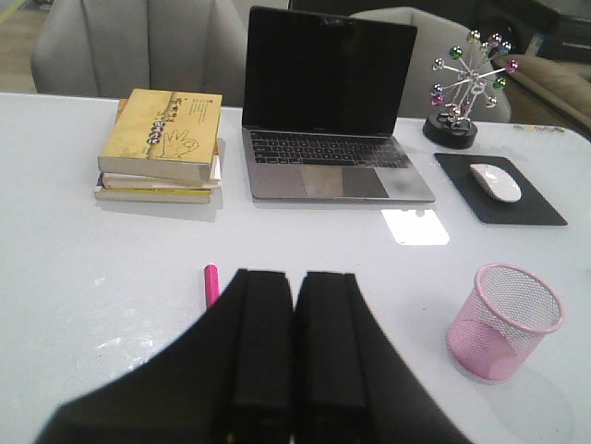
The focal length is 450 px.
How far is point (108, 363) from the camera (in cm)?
44.0
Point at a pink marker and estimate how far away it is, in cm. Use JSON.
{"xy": [212, 287], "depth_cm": 51.5}
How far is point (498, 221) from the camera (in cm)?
73.1
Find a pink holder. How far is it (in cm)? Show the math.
Location: (491, 339)
Opposite edges: (470, 371), (534, 276)
Size in pixels = √((534 - 470)² + (371 - 276)²) = 115 px
Real size ≈ 12.3 cm
Depth = focal length · real size / size in pixels = 450 · 12.3 / 115 = 48.1 cm
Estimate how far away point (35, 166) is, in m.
0.66
